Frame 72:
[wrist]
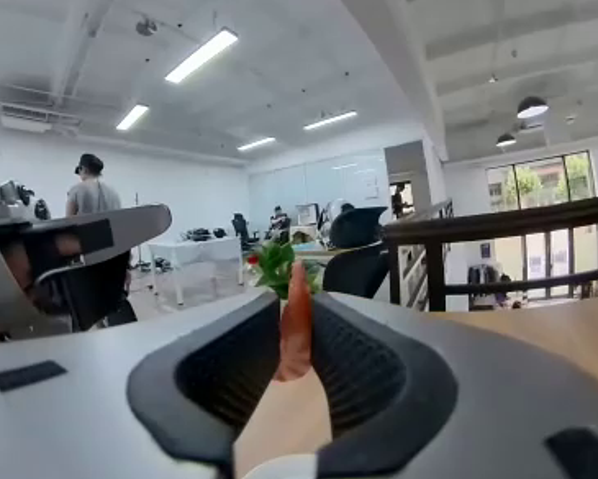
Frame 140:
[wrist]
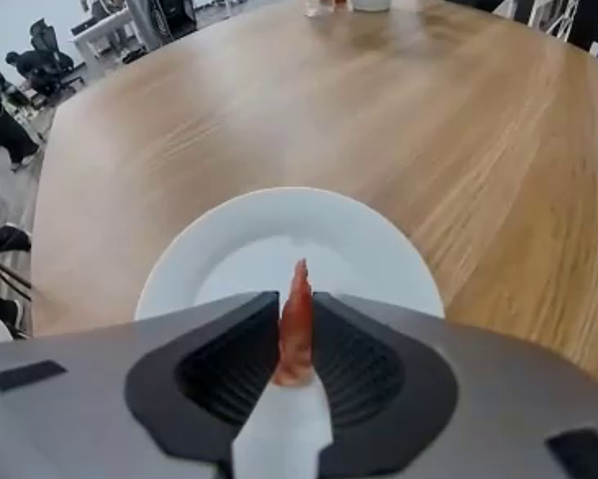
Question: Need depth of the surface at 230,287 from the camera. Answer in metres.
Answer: 0.17 m

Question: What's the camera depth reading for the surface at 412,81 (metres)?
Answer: 0.23 m

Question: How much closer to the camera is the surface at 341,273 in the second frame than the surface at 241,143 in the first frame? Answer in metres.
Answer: 6.36 m

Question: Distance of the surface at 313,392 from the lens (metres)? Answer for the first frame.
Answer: 0.50 m

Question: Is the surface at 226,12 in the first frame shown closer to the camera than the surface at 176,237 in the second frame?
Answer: Nope

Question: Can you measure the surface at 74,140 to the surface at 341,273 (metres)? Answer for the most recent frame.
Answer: 0.43 m

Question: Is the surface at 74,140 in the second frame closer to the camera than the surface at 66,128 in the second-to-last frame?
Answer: Yep

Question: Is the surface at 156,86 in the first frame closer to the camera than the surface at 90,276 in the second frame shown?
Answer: Nope

